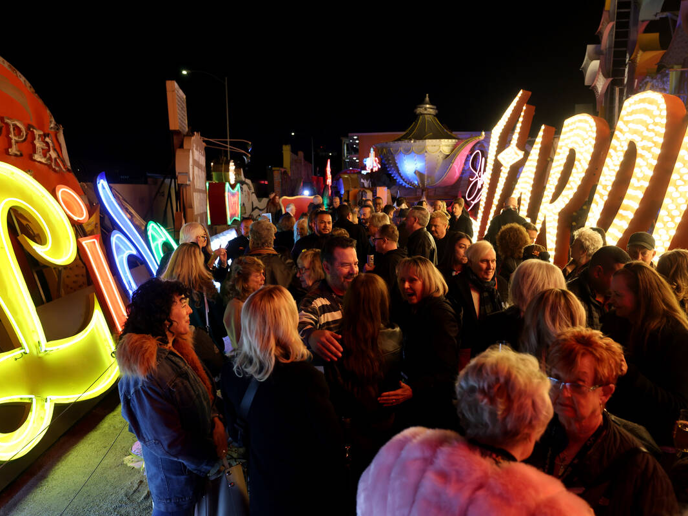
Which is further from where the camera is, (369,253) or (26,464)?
(369,253)

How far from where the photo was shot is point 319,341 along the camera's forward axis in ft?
8.80

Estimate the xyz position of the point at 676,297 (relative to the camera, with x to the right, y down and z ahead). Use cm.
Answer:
(226, 27, 314)

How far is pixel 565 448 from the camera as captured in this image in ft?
5.77

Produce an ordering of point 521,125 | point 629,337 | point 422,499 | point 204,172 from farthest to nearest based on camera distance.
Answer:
point 204,172 > point 521,125 > point 629,337 > point 422,499

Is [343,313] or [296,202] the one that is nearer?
[343,313]

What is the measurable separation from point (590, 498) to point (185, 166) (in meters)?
8.97

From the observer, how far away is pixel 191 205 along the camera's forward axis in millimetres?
9721

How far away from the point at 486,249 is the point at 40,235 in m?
4.27

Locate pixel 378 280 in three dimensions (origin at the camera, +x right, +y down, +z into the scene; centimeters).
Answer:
(20, 13, 274)

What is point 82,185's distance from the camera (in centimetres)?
703

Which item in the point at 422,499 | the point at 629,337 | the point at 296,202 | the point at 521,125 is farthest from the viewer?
the point at 296,202

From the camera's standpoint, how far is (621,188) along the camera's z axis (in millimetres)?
6043

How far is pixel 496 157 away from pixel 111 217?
8080mm

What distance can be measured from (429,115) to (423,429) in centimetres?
2290

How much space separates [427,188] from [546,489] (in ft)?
73.3

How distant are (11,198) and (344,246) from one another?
9.37 feet

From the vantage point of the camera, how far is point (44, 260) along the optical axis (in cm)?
403

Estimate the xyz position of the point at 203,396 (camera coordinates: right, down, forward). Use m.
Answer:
(-0.79, 0.78, 2.55)

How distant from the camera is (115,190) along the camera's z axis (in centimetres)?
793

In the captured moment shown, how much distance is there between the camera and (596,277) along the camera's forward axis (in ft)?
12.1

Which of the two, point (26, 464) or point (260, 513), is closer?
point (260, 513)

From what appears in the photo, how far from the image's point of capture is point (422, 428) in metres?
1.46
